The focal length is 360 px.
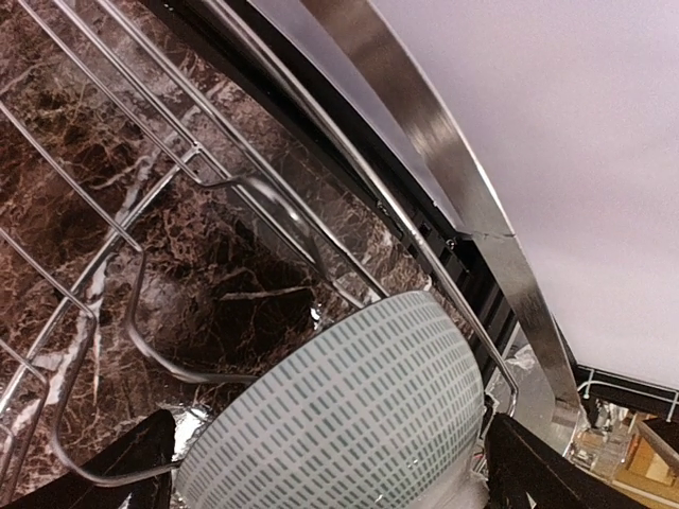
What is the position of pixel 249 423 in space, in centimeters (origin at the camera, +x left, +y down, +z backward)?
(1.7, 3.5, -7.0)

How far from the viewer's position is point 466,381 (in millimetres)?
87

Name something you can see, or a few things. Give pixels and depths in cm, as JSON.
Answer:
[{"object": "bowl", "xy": [350, 414], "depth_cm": 7.1}]

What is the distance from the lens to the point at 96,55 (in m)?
0.116

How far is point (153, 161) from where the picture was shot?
0.137m

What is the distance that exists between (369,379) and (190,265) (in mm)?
104

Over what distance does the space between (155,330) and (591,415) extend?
2.212ft

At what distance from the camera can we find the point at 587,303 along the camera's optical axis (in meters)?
0.281

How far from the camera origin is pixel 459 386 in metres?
0.084

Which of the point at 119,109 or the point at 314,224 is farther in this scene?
the point at 314,224

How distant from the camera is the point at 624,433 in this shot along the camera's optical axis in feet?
1.382

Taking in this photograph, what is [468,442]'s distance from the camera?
0.084 meters

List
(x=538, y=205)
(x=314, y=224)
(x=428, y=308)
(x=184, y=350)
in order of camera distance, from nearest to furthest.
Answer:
(x=428, y=308)
(x=184, y=350)
(x=314, y=224)
(x=538, y=205)

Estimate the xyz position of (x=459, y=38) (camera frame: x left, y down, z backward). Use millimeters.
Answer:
(-63, -104, -146)

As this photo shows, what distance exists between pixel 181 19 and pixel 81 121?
69mm

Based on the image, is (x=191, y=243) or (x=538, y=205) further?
(x=538, y=205)

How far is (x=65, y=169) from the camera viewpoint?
117 mm
